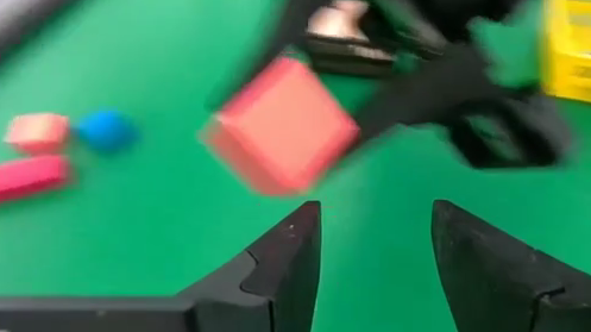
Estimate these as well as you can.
A helper must lay a rope straight from the camera to one object. Which requires the shortest rope, the blue block at pixel (105, 129) or the cube at pixel (282, 130)? the cube
Suppose you list the objects from nearest to farthest relative to the camera. Is the cube at pixel (282, 130) listed earlier than the red bar at pixel (10, 181)? yes
Sweeping your eyes across the image from right to left, which do you reach first, the red bar at pixel (10, 181) or the cube at pixel (282, 130)? the cube
Using pixel coordinates with the origin at the top-left corner, does the red bar at pixel (10, 181) have a smaller x value than the blue block at pixel (105, 129)? yes
Asked which side of the blue block at pixel (105, 129) the cube at pixel (282, 130) is on, which answer would be a lie, left or right? left
